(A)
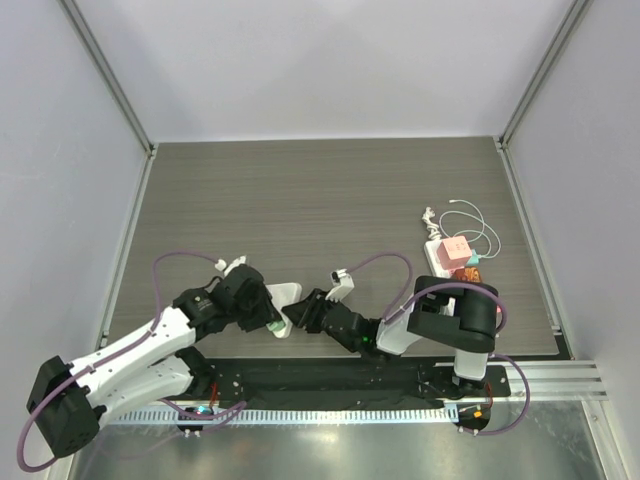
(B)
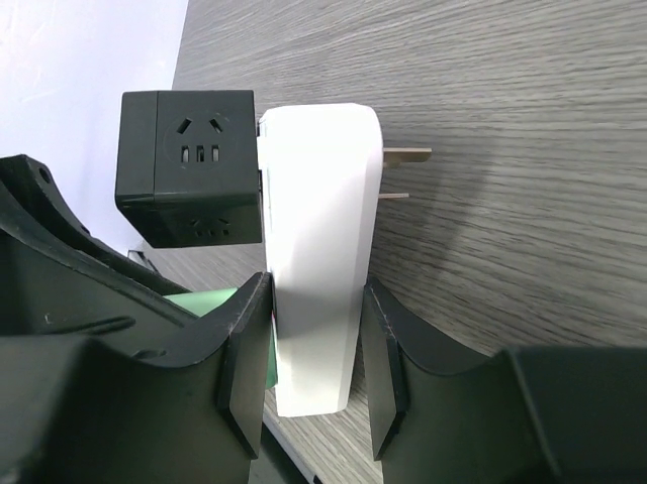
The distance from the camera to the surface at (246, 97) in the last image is 0.13 metres.
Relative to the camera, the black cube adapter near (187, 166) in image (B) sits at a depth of 0.13 metres.
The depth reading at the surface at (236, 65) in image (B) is 0.34 metres.
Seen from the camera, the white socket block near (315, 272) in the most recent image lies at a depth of 0.12 metres.
